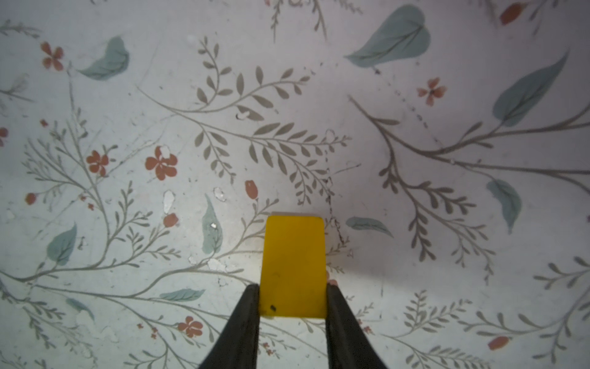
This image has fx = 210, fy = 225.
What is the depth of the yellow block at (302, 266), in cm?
9.7
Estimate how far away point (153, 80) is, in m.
0.10
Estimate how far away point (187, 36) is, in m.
0.09
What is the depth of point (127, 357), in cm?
13.9
